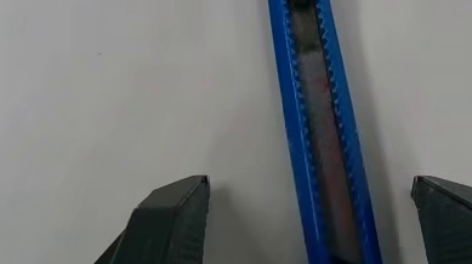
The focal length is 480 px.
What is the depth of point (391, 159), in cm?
10.9
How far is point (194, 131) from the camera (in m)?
0.115
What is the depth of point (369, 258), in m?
0.099
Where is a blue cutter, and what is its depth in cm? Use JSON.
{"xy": [333, 191], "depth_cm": 10.4}
